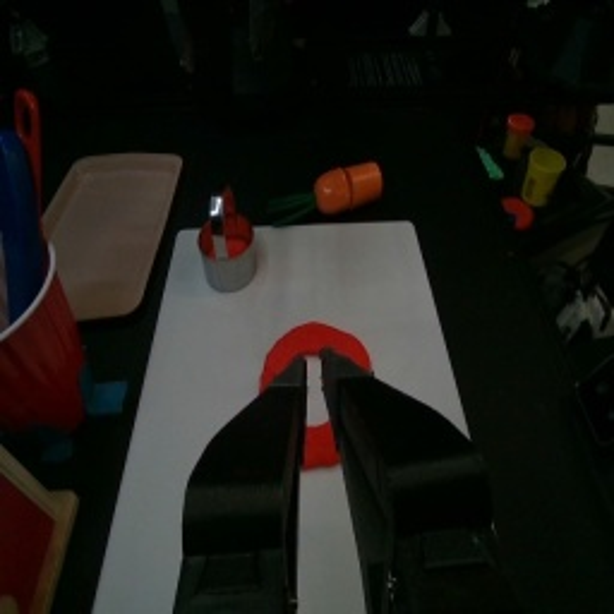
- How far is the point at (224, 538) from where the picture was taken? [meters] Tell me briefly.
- From where the picture was taken, the point at (224, 538) is about 0.069 m away.
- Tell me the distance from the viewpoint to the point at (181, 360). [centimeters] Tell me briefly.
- In this image, the depth of the point at (181, 360) is roughly 33.2 cm.
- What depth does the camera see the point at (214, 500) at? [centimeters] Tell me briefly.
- The depth of the point at (214, 500) is 7.0 cm.
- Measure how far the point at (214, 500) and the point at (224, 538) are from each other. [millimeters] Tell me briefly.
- The distance from the point at (214, 500) to the point at (224, 538) is 5 mm.
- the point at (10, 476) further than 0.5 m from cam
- no
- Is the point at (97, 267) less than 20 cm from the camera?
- no
